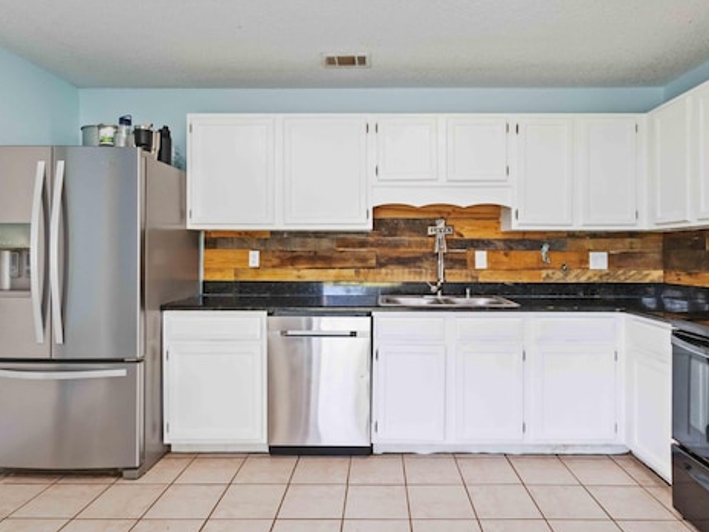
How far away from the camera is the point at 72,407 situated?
2.67 metres

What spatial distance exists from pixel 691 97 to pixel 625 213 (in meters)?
0.75

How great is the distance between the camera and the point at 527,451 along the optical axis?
115 inches

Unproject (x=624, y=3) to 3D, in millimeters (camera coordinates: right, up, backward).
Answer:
(1226, 1189, -2245)

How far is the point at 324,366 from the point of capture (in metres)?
2.88

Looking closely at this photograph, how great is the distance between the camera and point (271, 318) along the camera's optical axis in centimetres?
290

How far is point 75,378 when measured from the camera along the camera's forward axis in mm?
2659

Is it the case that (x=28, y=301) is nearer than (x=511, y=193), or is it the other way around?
(x=28, y=301)

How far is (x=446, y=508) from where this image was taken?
2325 millimetres

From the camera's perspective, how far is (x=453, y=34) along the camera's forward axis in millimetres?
2564

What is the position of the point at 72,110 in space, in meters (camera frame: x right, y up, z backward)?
(-1.93, 1.06, -3.51)

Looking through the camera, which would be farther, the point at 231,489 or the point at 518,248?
the point at 518,248

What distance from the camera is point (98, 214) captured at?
264 cm

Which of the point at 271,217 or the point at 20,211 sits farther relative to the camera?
the point at 271,217

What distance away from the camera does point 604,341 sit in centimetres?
284

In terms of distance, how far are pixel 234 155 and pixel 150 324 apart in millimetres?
1145

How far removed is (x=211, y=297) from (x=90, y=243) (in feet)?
3.06

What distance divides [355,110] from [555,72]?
130 centimetres

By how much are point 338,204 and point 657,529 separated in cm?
231

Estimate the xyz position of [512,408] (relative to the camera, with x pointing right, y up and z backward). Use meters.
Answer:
(0.90, -0.82, -2.85)

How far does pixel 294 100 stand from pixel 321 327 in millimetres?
1624
